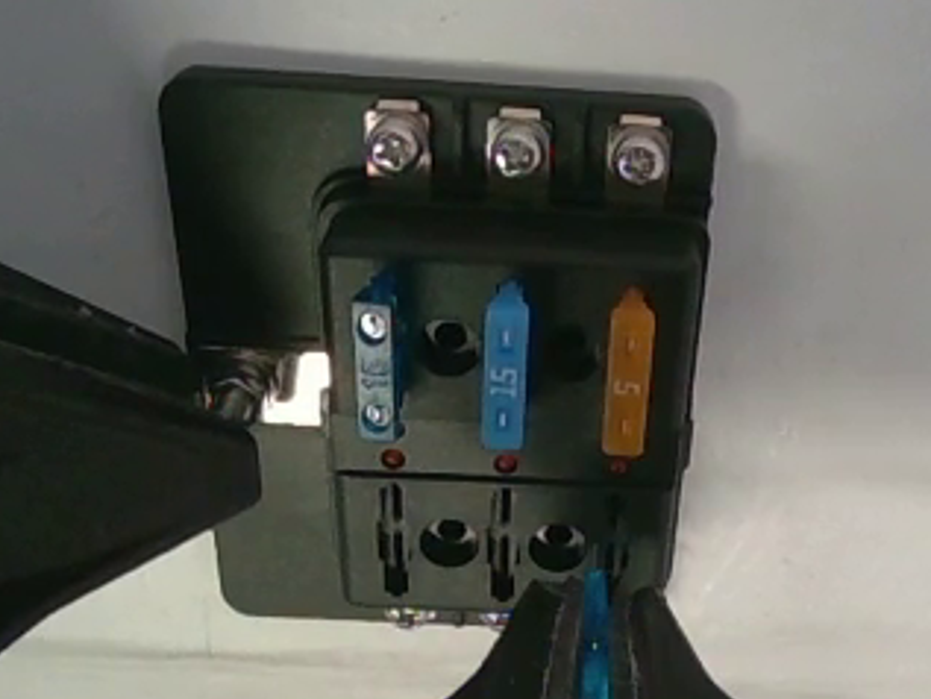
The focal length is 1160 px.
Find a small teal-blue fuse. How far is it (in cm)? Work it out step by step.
Pixel: (506, 321)
Endpoints: (503, 451), (509, 283)
Span in the image = √((509 − 503)² + (451 − 283)²) = 168 px
Real span ≈ 2.1 cm
Depth = focal length × real span / span in the image = 1160 × 2.1 / 168 = 14.5 cm
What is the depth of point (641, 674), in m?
0.108
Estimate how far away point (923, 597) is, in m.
0.196
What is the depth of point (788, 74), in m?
0.150
